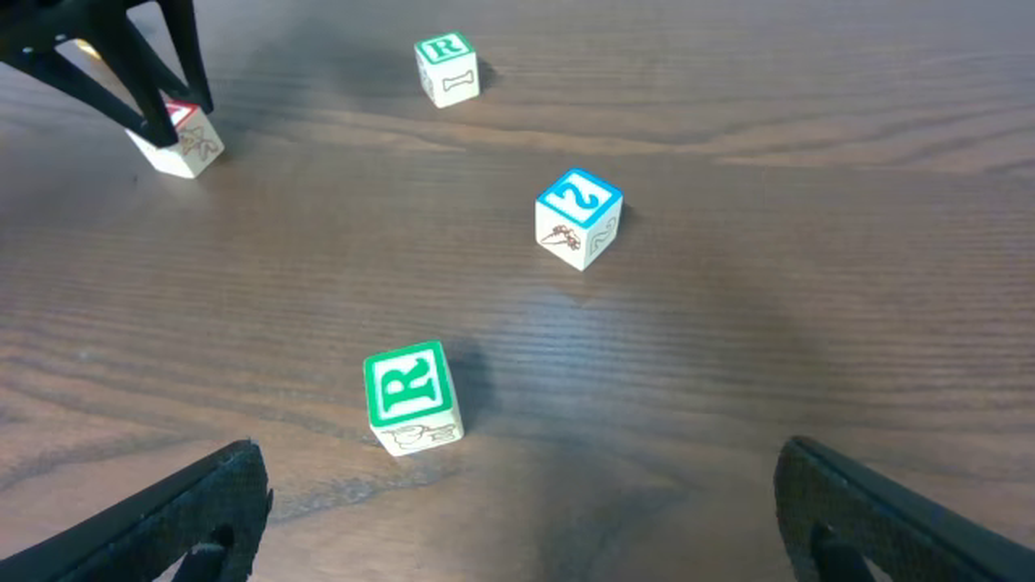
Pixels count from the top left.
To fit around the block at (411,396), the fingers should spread 0.030 m.
